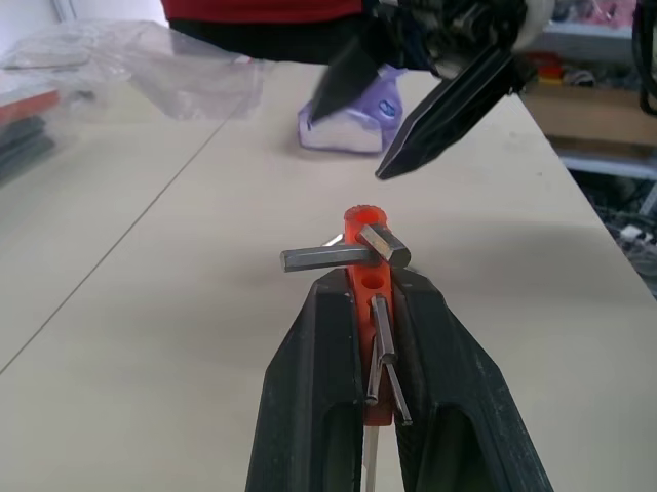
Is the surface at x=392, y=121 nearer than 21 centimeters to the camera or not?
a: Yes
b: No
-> b
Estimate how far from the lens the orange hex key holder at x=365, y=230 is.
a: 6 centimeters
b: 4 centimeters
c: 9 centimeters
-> c
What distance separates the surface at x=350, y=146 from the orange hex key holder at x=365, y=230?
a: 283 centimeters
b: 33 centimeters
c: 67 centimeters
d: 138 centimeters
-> b
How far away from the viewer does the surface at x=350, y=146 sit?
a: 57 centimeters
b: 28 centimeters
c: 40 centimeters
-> c
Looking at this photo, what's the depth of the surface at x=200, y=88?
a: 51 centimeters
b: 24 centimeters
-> a
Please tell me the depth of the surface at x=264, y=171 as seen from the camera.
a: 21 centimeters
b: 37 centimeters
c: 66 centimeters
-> b
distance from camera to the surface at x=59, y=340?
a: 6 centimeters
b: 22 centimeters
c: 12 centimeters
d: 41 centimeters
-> b
